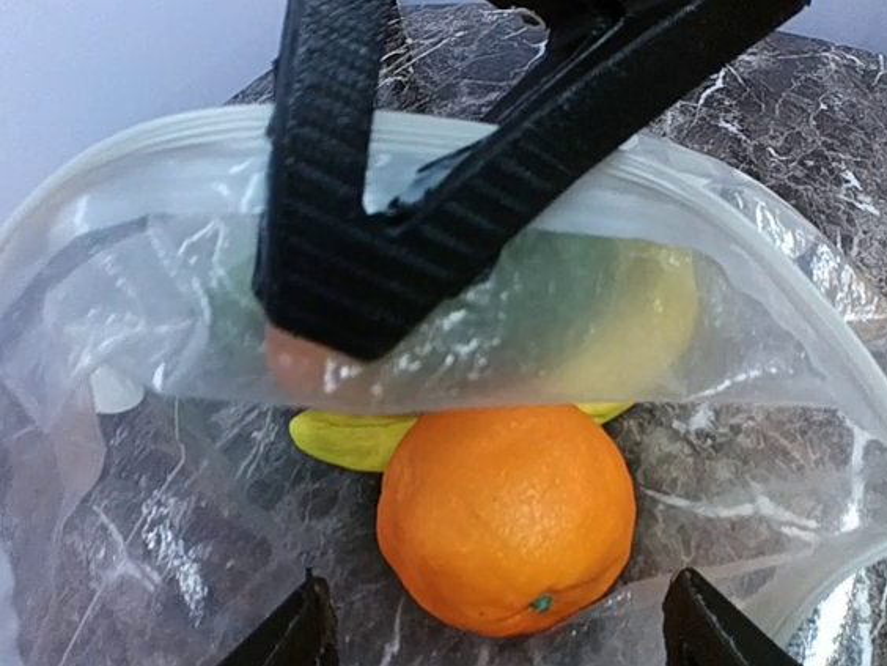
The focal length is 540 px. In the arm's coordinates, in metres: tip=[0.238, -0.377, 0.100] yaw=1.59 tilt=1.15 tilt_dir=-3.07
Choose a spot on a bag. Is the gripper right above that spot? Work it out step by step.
Bag: pixel (798, 447)
Where the gripper would land: (526, 635)
Gap right in the image ≈ 0.108 m
Gap up in the image ≈ 0.062 m
Image right, in the arm's axes = (cos(yaw), sin(yaw)) = (cos(1.59), sin(1.59)) = (-0.019, 1.000)
Image up, in the arm's axes = (-sin(yaw), cos(yaw)) = (-1.000, -0.019)
Move = gap right × image right + gap up × image up = 0.108 × (-0.019, 1.000) + 0.062 × (-1.000, -0.019) = (-0.064, 0.107) m
New position = tip + move = (0.238, -0.377) + (-0.064, 0.107) = (0.174, -0.270) m
Distance to move = √((-0.064)² + 0.107²) = 0.125 m
Lined up (within 0.02 m)? 0.125 ≥ 0.02, so no
